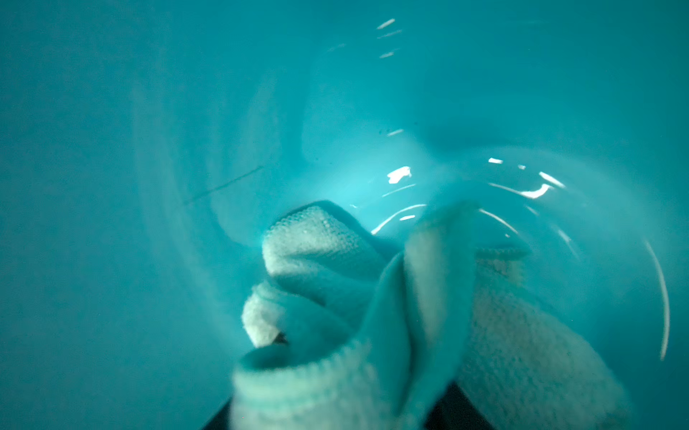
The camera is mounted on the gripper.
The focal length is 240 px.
camera-to-point at (230, 408) distance (inches) = 2.6
